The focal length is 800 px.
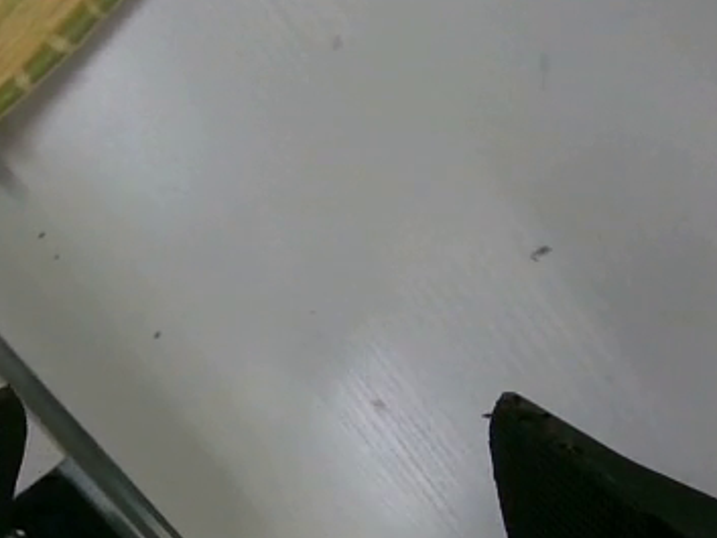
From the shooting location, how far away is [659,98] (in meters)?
0.279

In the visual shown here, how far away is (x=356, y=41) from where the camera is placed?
0.939ft

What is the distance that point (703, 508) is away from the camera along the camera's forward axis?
0.093 meters

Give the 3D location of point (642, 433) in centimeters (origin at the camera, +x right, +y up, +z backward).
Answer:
(10.9, -6.4, -31.4)

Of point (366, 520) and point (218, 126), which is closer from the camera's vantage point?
point (218, 126)

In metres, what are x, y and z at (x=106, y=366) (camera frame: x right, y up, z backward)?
(-0.110, -0.042, -0.338)

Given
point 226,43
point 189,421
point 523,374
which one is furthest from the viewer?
point 189,421

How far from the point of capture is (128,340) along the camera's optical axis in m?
0.333

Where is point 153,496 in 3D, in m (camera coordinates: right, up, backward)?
(-0.094, -0.104, -0.353)

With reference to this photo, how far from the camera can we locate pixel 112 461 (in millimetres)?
357

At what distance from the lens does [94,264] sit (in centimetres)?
32.5

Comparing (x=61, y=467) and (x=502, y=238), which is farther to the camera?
(x=61, y=467)

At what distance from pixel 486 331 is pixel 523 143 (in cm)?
7.2

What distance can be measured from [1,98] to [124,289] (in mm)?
89

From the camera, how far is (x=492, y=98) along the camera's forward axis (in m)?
0.286

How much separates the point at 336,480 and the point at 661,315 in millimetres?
145

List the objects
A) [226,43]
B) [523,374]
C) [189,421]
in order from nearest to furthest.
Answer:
[226,43] < [523,374] < [189,421]

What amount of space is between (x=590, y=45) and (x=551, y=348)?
11.0cm

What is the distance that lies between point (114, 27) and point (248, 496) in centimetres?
20.3

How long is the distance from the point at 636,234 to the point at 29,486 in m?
0.282

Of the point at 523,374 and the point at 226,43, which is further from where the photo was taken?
the point at 523,374

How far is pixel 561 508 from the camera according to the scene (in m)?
0.111

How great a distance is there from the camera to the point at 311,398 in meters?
0.329
